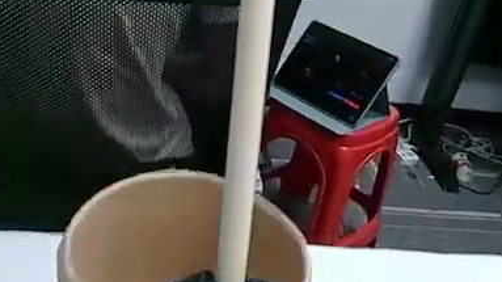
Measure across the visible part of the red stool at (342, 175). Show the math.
Real size ≈ 31.5 cm
Endpoints: (272, 171), (389, 178)
Apparent size = sqrt((389 - 272)^2 + (178 - 171)^2) = 117 px
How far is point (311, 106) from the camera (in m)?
1.32
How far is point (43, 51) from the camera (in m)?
0.55
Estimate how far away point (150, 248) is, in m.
0.22
